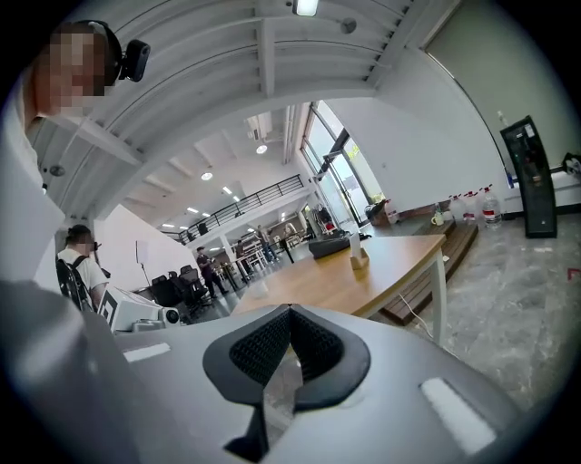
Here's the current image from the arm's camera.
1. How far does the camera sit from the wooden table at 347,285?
I'd say 47 cm.
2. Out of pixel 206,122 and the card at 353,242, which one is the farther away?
Pixel 206,122, it's more distant.
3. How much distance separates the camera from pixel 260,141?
Approximately 541 cm.
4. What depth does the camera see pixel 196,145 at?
411 cm from the camera.
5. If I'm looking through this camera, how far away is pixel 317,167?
576 cm, roughly.
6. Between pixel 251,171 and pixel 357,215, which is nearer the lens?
Looks like pixel 357,215.
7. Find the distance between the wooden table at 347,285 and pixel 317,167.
630 cm or so.
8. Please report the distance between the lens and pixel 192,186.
Approximately 553 cm.
